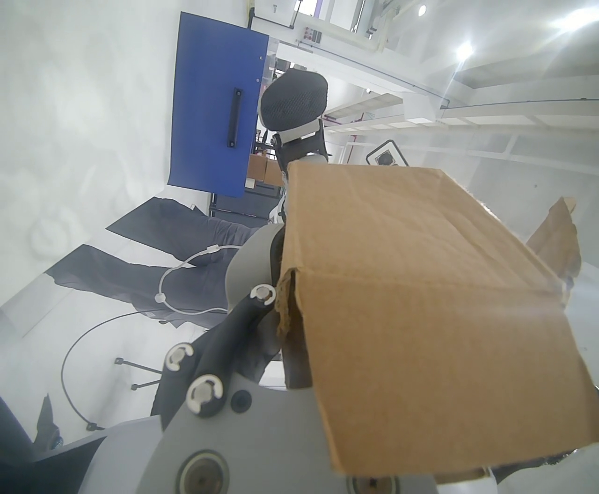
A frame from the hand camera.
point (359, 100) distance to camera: 231.4 in
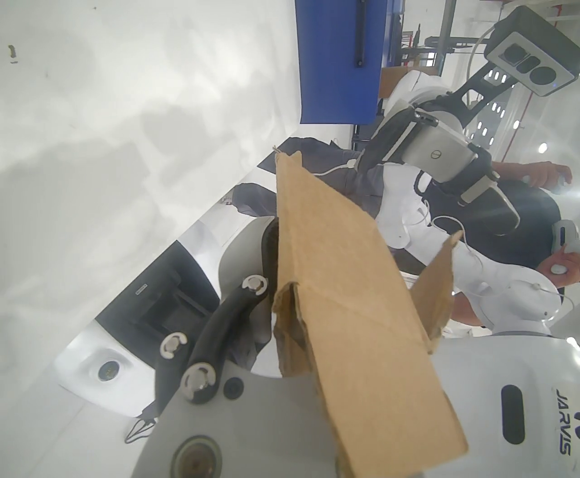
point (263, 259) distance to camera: 4.0 in
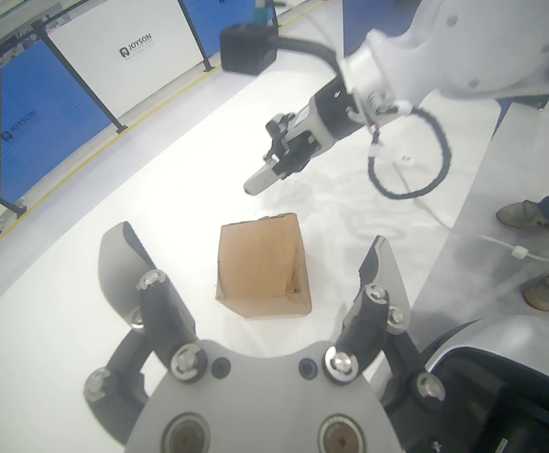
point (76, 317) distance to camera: 12.2 in
